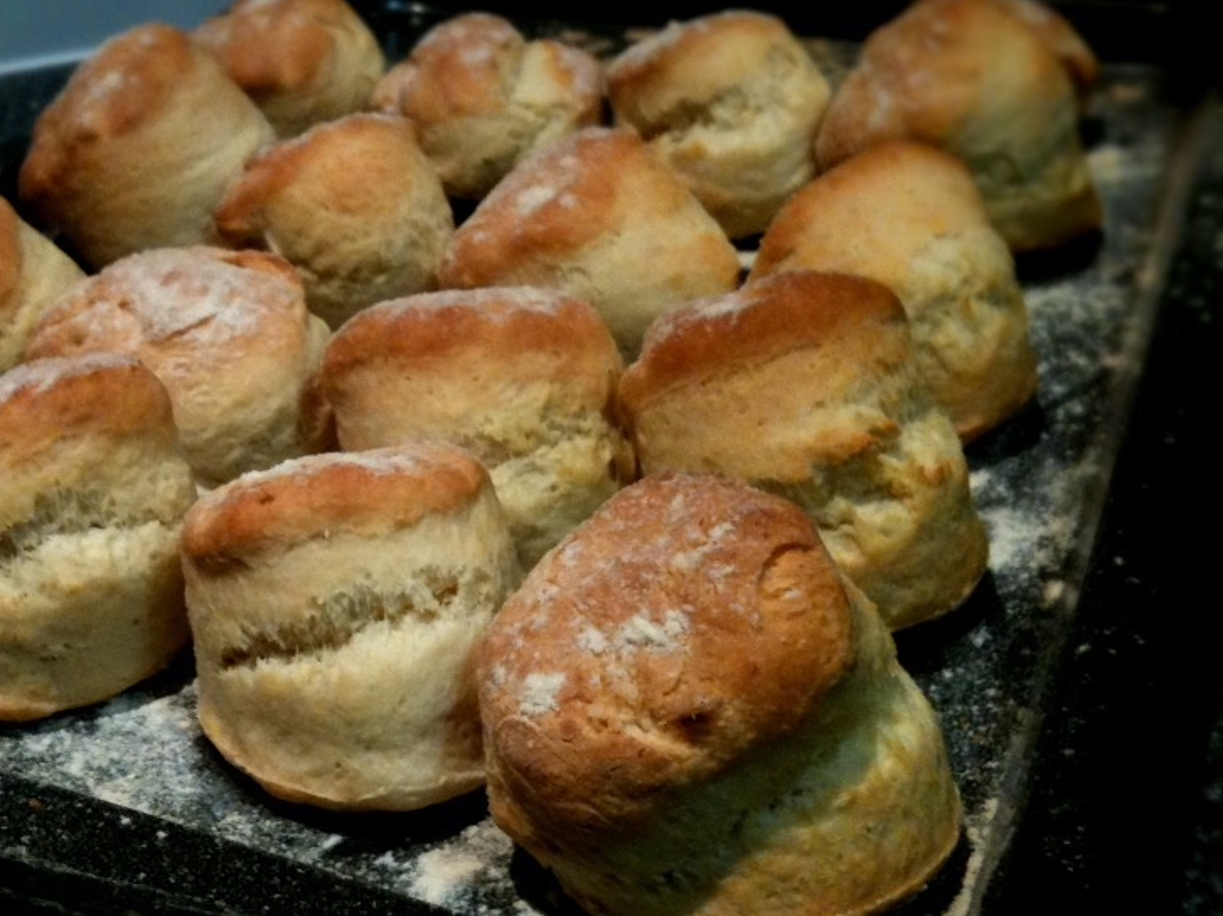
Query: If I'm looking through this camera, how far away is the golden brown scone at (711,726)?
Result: It's roughly 0.323 metres from the lens.
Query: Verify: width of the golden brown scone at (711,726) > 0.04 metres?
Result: Yes.
